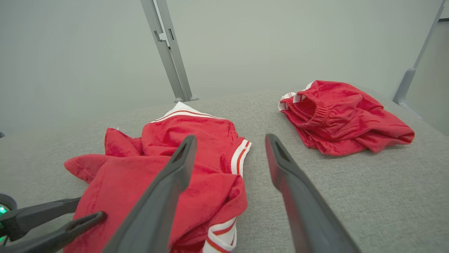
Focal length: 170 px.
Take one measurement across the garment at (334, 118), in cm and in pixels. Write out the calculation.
Physical size ≈ 17.8 cm
Opposite edges: (286, 94), (388, 146)
Apparent size = sqrt((388 - 286)^2 + (146 - 94)^2) = 114 px
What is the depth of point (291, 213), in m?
0.070
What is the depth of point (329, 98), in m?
0.299
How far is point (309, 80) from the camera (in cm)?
70.0
